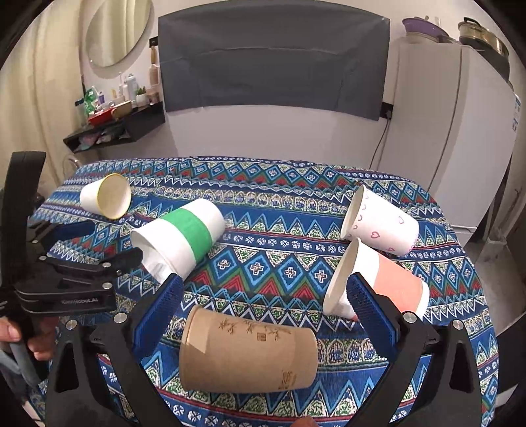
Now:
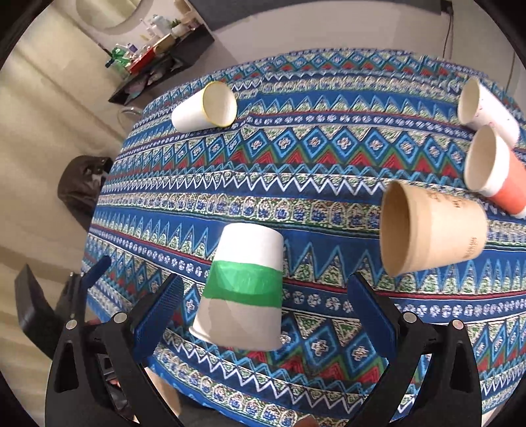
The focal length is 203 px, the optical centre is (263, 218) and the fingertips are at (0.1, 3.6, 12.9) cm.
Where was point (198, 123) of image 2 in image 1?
[94, 208]
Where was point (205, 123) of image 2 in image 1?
[99, 210]
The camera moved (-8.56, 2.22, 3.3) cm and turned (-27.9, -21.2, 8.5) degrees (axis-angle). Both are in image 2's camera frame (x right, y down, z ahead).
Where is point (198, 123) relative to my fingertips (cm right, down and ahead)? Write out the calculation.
In image 1: (94, 208)
Lens distortion: too large to triangulate
Depth ≈ 25.9 cm
Right of the camera ≈ -9.4 cm
Down from the camera ≈ -13.9 cm
Offset = (right, down, depth) - fingertips = (-9.4, -13.9, 25.9) - (0.1, 3.6, 12.9) = (-9.5, -17.5, 13.0) cm
Is that point where the fingertips would close? no
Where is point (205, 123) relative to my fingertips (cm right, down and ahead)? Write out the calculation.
In image 1: (99, 210)
Lens distortion: too large to triangulate
Depth ≈ 25.4 cm
Right of the camera ≈ -8.0 cm
Down from the camera ≈ -13.5 cm
Offset = (right, down, depth) - fingertips = (-8.0, -13.5, 25.4) - (0.1, 3.6, 12.9) = (-8.1, -17.1, 12.5) cm
Is that point where the fingertips would close? no
